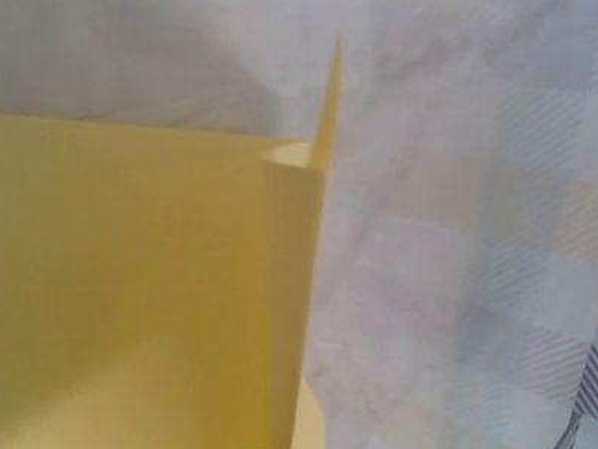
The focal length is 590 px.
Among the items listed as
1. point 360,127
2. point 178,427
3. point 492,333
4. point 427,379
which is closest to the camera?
point 178,427

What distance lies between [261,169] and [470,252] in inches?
5.51

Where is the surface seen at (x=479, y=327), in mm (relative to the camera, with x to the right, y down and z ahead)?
(83, 48, 272)

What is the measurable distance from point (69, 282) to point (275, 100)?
0.182ft

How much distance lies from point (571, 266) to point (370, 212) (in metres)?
0.292

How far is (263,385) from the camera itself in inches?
5.49

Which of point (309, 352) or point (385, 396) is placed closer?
point (309, 352)

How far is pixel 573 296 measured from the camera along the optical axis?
1.432 ft

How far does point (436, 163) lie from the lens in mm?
190

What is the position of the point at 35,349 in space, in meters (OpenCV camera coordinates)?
(-0.042, 0.020, 0.089)

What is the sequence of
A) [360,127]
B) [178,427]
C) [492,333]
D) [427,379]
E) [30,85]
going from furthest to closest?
[492,333], [427,379], [360,127], [178,427], [30,85]

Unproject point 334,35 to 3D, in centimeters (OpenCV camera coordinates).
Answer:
(0.8, -4.2, 13.2)

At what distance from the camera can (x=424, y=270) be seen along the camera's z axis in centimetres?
20.4

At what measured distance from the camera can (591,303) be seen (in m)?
0.509

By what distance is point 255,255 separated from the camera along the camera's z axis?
0.415 feet

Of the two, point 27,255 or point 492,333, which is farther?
point 492,333

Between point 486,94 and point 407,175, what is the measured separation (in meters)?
0.056

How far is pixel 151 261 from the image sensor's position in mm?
104

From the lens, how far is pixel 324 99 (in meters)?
0.134

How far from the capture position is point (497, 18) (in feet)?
0.658

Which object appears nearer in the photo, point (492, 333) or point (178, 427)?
point (178, 427)

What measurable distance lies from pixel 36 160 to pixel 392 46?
100 mm

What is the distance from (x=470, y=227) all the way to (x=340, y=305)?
3.47 inches
